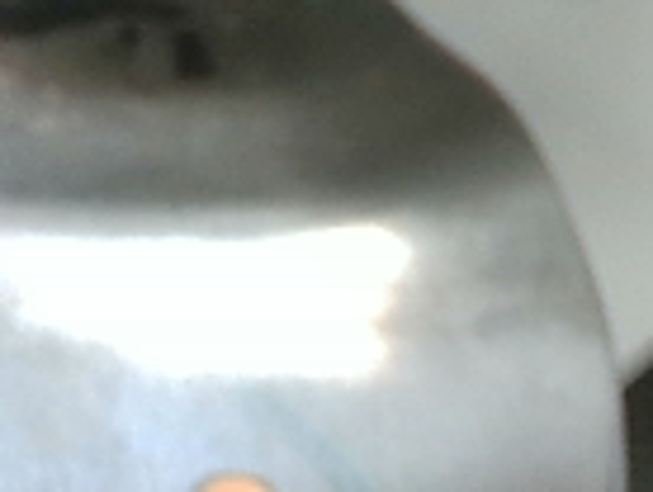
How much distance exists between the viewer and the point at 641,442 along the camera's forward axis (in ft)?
1.456

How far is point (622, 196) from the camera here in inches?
8.86

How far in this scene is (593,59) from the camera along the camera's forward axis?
208 millimetres

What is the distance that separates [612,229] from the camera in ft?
0.751

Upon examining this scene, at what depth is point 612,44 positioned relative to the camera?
8.15 inches

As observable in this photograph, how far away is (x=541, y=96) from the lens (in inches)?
8.30

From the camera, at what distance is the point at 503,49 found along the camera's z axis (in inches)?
8.07
